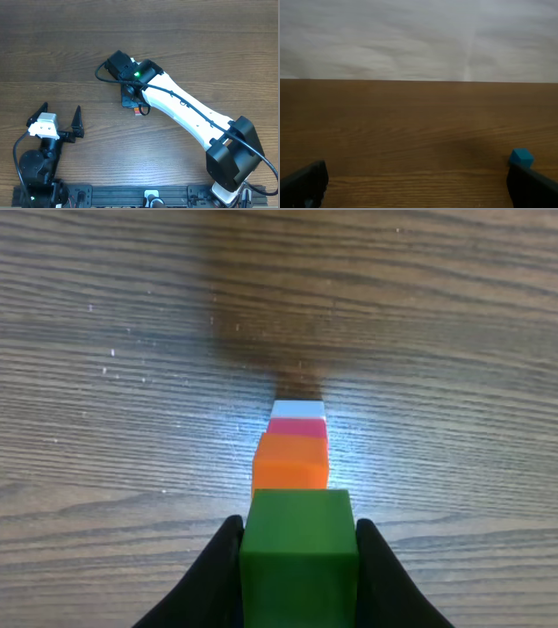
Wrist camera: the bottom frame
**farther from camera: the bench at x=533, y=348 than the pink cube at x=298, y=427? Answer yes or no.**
Yes

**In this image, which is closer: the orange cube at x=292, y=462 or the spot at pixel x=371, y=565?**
The spot at pixel x=371, y=565

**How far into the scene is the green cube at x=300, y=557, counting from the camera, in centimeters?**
7.7 cm

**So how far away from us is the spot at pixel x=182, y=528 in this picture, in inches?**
9.0 in

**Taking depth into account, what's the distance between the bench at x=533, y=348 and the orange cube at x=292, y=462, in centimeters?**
14.5 cm

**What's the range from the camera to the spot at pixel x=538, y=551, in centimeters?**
21.9 cm

